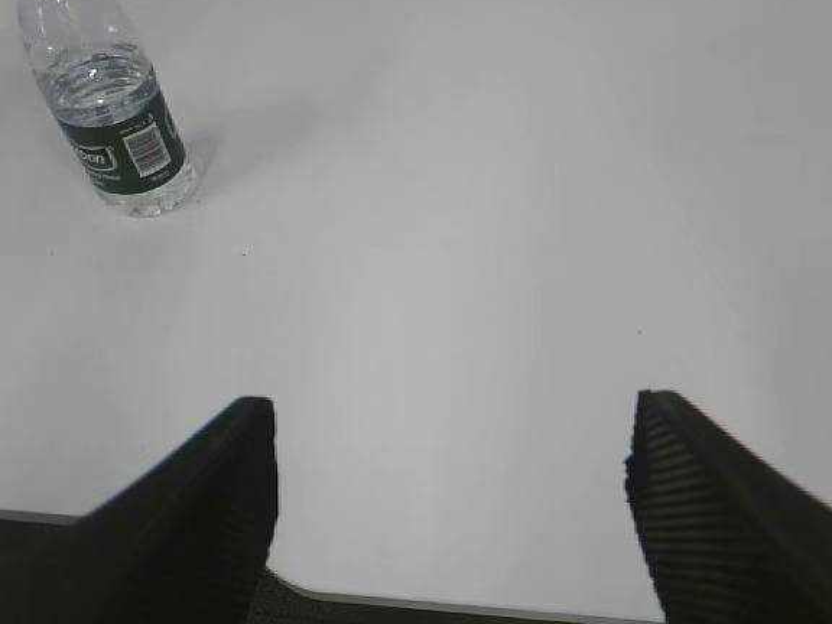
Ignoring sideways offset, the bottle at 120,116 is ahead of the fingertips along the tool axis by 29.0 centimeters.
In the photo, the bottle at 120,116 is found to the left of the gripper.
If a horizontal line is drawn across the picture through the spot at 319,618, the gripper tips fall above it.
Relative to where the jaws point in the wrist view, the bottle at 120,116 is 0.4 centimeters up.
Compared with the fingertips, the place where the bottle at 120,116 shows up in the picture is higher.
